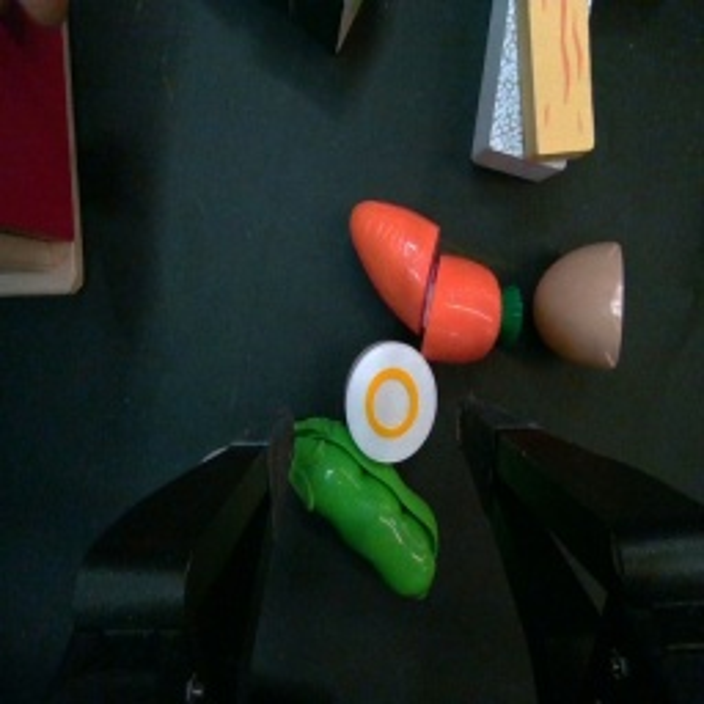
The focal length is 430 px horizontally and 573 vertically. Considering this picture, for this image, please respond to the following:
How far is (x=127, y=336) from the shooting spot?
0.193 m

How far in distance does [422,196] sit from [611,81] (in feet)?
0.341

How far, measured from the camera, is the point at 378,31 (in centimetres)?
19.3

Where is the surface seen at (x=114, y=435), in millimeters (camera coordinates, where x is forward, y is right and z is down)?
(196, -110, 28)

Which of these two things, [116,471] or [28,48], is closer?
[28,48]

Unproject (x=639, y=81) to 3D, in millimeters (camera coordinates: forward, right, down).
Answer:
(210, 140, -101)

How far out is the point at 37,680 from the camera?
0.203m

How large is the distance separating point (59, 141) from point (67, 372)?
0.074 m

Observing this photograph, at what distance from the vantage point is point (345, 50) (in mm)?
192

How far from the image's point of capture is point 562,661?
3.82 inches

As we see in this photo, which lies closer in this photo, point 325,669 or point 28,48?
point 28,48

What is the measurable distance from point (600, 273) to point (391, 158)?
98 millimetres

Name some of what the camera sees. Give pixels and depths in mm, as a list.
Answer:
- green vegetable (367, 507): 181 mm
- orange carrot (427, 276): 175 mm

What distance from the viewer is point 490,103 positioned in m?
0.188

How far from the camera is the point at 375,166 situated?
7.82 inches

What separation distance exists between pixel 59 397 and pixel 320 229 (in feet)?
0.428

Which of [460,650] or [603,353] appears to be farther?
[460,650]

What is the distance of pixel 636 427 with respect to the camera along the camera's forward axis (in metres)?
0.228
